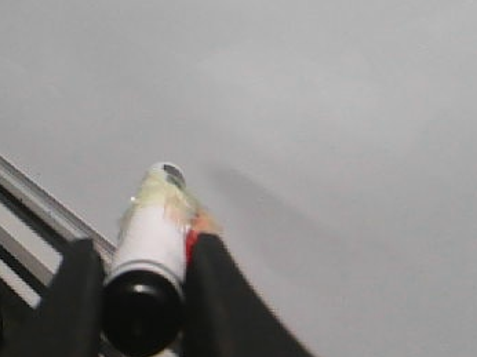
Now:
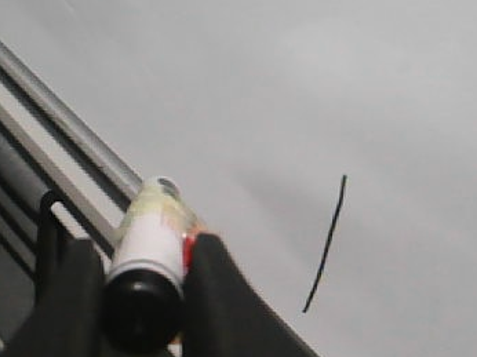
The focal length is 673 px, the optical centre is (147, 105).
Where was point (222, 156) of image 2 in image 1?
[134, 167]
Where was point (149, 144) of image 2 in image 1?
[65, 167]
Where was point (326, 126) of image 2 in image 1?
[222, 118]
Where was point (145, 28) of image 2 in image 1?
[47, 50]
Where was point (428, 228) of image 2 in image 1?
[325, 203]
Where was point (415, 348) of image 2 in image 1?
[332, 328]
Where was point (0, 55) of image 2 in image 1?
out of view
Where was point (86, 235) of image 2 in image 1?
[18, 278]
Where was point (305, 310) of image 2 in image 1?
hidden
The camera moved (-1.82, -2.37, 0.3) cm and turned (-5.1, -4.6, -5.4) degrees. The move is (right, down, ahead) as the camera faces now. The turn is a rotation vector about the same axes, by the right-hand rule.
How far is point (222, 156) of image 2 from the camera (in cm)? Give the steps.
In image 1: (134, 167)
Lens distortion: small
Without the rotation = (134, 167) rotated by (5.1, 4.6, 5.4) degrees = (185, 108)
Shift in y = 108 − 156 = -48 px
Pixels from centre = 108 − 105 = 3 px
Depth = (focal length × move down − pixels from centre × move ahead) / shift = (673 × (-2.37) − 3 × 0.3) / (-48) = (-1595.01 − 0.9) / (-48) = -1595.91 / (-48) = 33.2 cm
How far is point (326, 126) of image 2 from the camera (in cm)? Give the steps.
In image 1: (222, 118)
Lens distortion: small
Without the rotation = (222, 118) rotated by (5.1, 4.6, 5.4) degrees = (279, 68)
Shift in y = 68 − 126 = -58 px
Pixels from centre = 68 − 105 = -37 px
Depth = (focal length × move down − pixels from centre × move ahead) / shift = (673 × (-2.37) − (-37) × 0.3) / (-58) = (-1595.01 − (-11.1)) / (-58) = -1583.91 / (-58) = 27.3 cm
